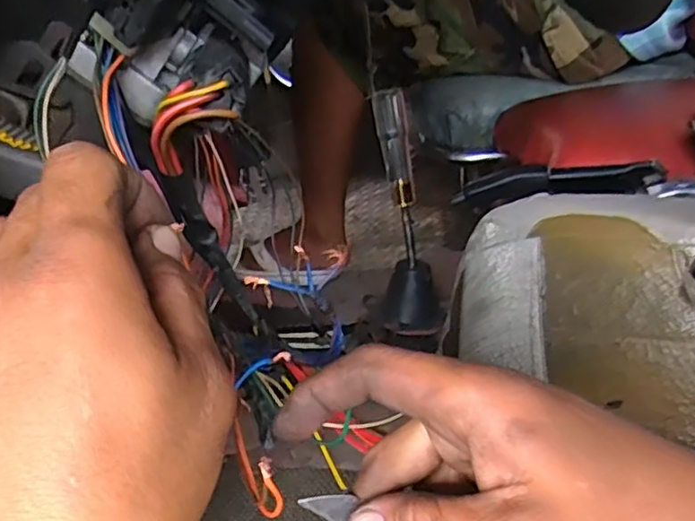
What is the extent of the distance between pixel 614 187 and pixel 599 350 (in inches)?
12.08

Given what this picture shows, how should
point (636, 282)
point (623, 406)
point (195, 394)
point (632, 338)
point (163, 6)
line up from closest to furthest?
1. point (195, 394)
2. point (163, 6)
3. point (623, 406)
4. point (632, 338)
5. point (636, 282)

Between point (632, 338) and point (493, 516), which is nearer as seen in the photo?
point (493, 516)

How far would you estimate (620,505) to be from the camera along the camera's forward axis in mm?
176

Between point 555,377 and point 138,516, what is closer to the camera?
point 138,516

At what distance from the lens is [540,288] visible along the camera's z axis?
0.48 meters

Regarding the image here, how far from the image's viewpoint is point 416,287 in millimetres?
911

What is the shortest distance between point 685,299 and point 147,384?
413 millimetres

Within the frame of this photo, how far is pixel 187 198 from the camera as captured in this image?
0.37m

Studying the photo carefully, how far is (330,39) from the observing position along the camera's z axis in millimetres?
1025

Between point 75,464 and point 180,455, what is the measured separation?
0.089 feet

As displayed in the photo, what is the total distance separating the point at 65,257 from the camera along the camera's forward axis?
16.2cm

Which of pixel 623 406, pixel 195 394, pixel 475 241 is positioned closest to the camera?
pixel 195 394

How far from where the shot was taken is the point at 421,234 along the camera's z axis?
1361mm

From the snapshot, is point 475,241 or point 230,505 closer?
point 475,241

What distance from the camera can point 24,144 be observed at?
30.5cm

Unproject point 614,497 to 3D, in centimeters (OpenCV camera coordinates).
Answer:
(7.9, 7.0, 17.7)

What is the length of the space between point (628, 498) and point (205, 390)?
0.13 m

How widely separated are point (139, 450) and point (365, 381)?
8.4 cm

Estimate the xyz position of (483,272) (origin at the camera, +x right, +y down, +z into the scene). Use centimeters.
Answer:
(11.6, 1.1, 53.5)

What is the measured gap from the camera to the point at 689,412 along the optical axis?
0.36 metres

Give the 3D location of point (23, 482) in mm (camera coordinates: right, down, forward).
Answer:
(-76, 53, 144)

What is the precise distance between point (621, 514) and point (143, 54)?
0.31m
